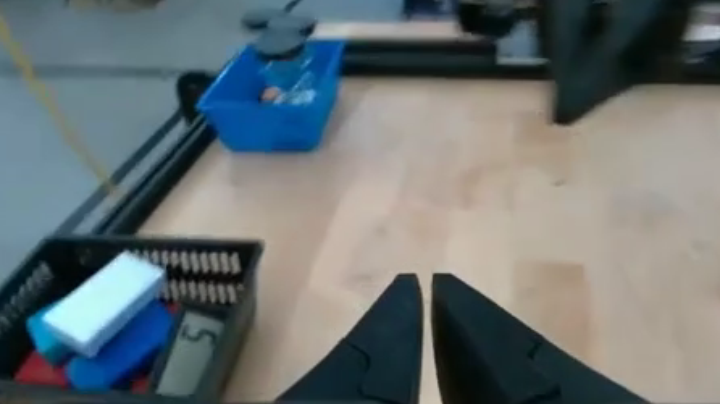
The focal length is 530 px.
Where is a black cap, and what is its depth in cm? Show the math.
Pixel: (280, 46)
Edges: (255, 45), (302, 45)
Size in pixels = 302 − 255 = 47 px
Physical size ≈ 4.3 cm
Distance = focal length × physical size / size in pixels = 530 × 4.3 / 47 = 48.5 cm
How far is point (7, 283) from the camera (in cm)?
31.5
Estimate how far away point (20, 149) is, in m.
2.157
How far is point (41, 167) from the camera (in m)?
2.038
